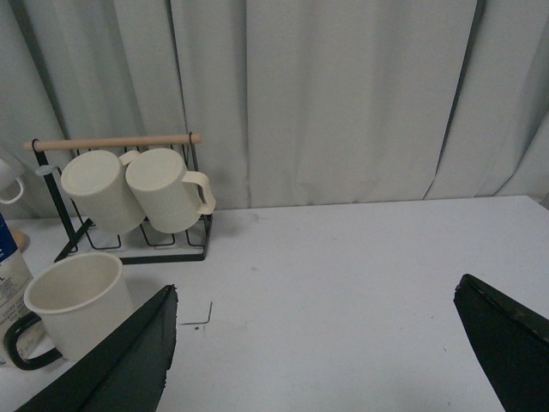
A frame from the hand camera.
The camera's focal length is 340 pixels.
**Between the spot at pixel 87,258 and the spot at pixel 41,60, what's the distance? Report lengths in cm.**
30.2 cm

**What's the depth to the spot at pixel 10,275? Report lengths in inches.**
I'd say 13.6 in.

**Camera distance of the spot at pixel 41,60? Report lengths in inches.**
That's 18.8 in.

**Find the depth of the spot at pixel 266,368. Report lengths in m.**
Approximately 0.365 m.

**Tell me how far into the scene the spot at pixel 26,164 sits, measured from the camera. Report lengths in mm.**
Somewhere near 558 mm.

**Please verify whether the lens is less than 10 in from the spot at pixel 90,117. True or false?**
false

